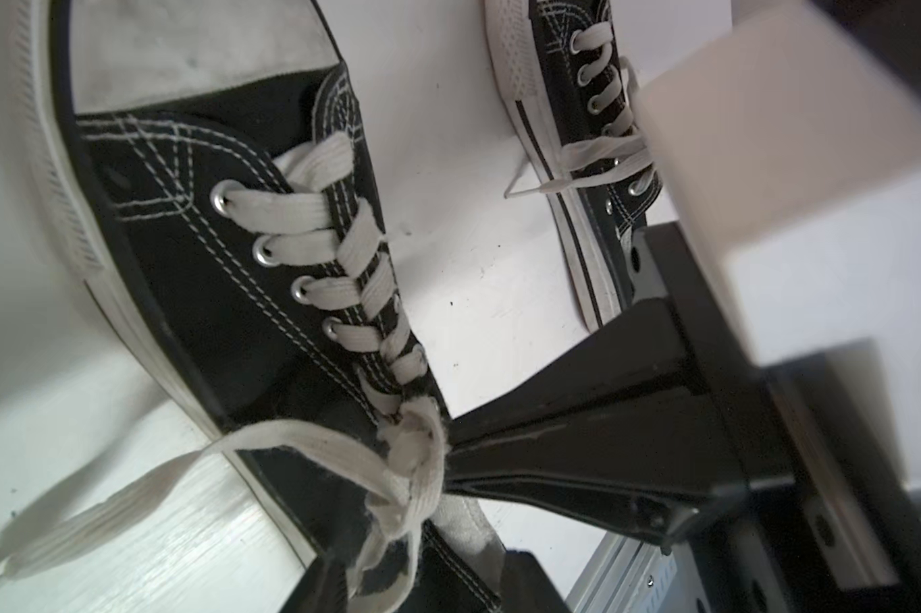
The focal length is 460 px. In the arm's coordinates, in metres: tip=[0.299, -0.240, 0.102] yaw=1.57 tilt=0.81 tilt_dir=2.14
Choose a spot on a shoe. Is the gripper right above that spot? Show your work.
Shoe: pixel (560, 68)
Spot straight below the gripper: (284, 471)
Offset right in the picture ≈ 0.139 m
Offset up in the picture ≈ 0.155 m
Picture right, in the arm's axes = (cos(yaw), sin(yaw)) = (cos(1.57), sin(1.57)) = (0.001, 1.000)
Picture up, in the arm's axes = (-sin(yaw), cos(yaw)) = (-1.000, 0.001)
Move = offset right · picture right + offset up · picture up = 0.139 · (0.001, 1.000) + 0.155 · (-1.000, 0.001) = (-0.155, 0.139) m
Target = tip + move = (0.299, -0.240) + (-0.155, 0.139) = (0.144, -0.101) m
Distance to move = √((-0.155)² + 0.139²) = 0.208 m
Lined up (within 0.02 m)? 0.208 ≥ 0.02, so no
